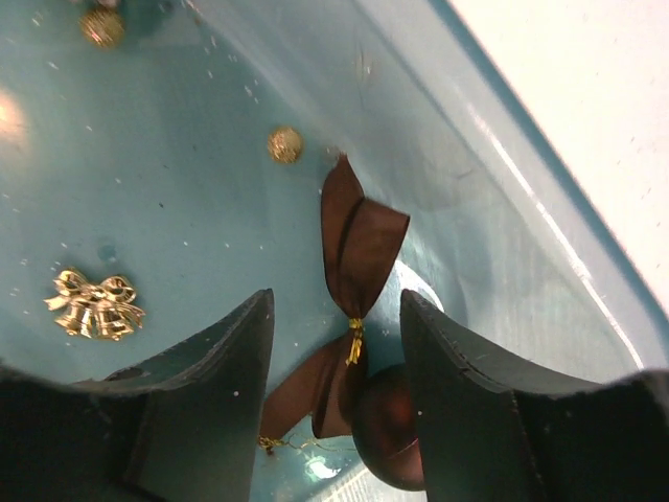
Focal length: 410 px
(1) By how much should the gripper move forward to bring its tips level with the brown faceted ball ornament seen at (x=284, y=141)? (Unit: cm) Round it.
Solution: 5
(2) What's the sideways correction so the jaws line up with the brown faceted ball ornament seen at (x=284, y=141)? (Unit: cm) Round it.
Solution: 2 left
